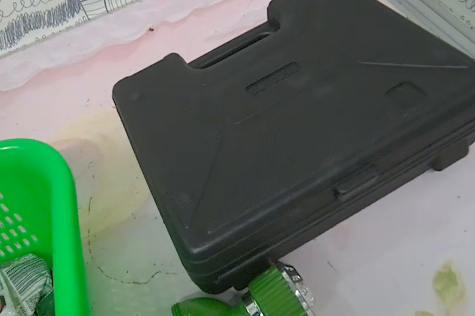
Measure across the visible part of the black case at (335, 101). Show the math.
Actual size: about 22.6 cm
Edges: (153, 198), (447, 43)
Size in the image = sqrt((447 - 153)^2 + (198 - 43)^2) = 332 px
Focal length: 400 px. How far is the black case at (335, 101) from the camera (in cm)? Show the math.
Distance from the camera = focal length * actual size / size in the image = 400 * 22.6 / 332 = 27.2 cm
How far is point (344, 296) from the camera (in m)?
0.26
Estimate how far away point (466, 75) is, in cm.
25.8
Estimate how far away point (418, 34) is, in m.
0.29
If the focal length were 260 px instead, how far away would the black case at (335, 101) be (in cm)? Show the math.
Distance from the camera = focal length * actual size / size in the image = 260 * 22.6 / 332 = 17.7 cm
